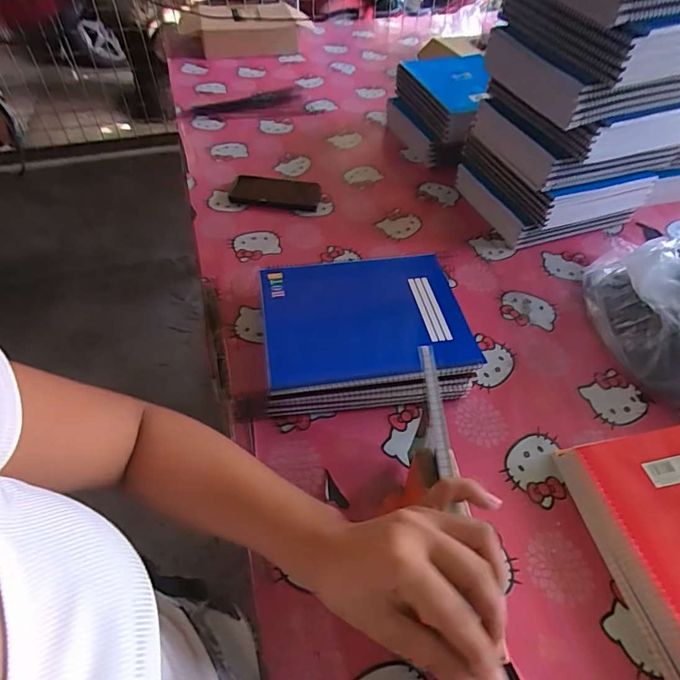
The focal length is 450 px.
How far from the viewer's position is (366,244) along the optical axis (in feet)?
2.533

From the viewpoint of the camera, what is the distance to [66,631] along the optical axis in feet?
0.593

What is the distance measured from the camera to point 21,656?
166 mm

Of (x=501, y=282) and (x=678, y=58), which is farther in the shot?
(x=501, y=282)

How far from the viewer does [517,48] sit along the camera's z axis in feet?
2.259

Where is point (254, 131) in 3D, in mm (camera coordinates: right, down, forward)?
(-195, -476, 1031)

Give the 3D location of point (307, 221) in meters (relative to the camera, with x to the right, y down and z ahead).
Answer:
(-0.059, -0.217, 0.822)

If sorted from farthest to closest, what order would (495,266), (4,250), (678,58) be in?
1. (4,250)
2. (495,266)
3. (678,58)

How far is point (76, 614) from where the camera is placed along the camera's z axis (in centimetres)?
18.8

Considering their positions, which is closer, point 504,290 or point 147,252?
point 504,290

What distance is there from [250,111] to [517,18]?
0.622 meters

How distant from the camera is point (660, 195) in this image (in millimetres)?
852

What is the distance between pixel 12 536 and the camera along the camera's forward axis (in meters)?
0.187

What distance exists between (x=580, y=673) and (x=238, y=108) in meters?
1.153

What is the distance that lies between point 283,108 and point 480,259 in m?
0.647

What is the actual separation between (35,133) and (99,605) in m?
1.831

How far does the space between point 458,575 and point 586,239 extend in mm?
725

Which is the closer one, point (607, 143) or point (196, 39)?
point (607, 143)

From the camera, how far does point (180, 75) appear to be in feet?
4.072

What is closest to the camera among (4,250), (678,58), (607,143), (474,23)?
(678,58)

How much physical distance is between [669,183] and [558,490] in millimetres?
676

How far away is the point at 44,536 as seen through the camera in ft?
0.653

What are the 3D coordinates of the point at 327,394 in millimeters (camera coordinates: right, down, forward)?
(-14, 64, 527)
